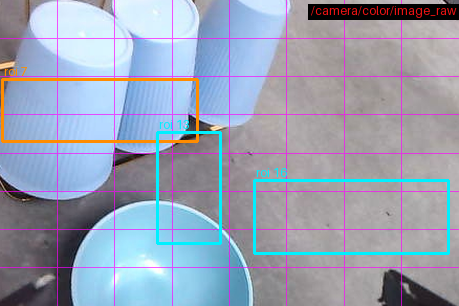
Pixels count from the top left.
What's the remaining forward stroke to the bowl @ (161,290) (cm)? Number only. 19.3
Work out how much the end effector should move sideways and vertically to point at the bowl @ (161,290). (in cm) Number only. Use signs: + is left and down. +4.4, +13.3
